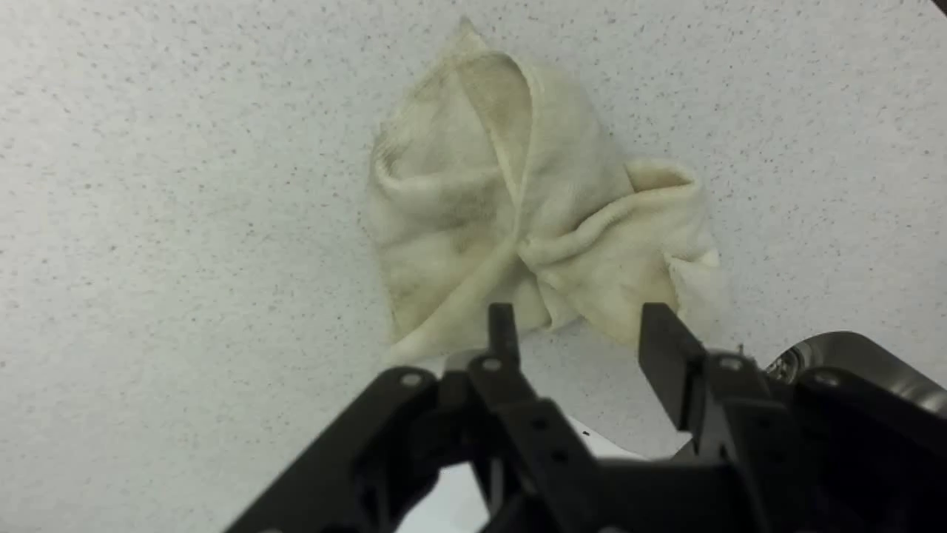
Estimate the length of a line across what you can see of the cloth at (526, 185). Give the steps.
True size: about 16.7 cm
Edge pixels: (368, 196), (693, 174)
Apparent size = sqrt((693 - 368)^2 + (196 - 174)^2) = 326 px
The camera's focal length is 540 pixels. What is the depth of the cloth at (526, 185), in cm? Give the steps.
Distance from the camera = focal length * true size / apparent size = 540 * 16.7 / 326 = 27.7 cm
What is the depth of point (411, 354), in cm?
32.0
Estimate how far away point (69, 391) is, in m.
0.330
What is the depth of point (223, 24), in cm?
24.5
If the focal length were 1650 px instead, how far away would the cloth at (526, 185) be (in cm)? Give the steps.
Distance from the camera = focal length * true size / apparent size = 1650 * 16.7 / 326 = 84.5 cm
